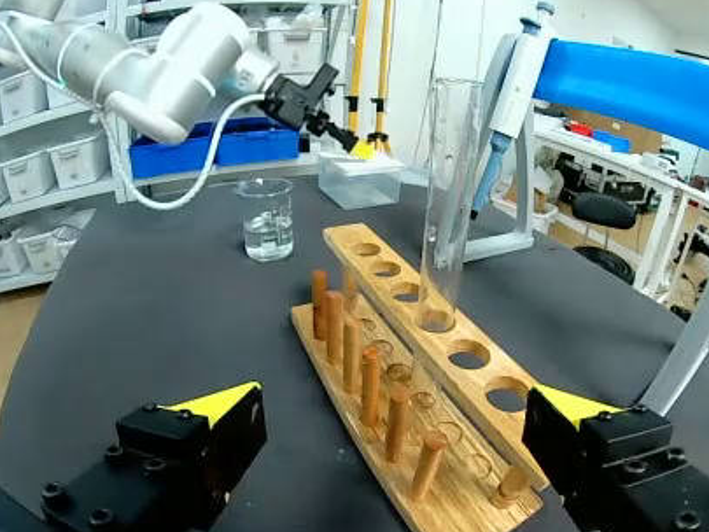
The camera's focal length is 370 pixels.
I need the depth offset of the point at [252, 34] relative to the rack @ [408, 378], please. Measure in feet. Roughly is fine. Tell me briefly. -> 4 ft more distance.
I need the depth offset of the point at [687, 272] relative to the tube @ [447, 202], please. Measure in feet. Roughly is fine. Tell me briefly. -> 6 ft more distance.
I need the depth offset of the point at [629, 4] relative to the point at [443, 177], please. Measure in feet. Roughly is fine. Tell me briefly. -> 8 ft more distance.
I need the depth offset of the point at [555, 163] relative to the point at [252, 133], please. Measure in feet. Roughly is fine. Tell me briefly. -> 4 ft more distance.
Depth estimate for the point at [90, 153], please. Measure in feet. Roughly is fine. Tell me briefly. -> Somewhere near 5 ft.
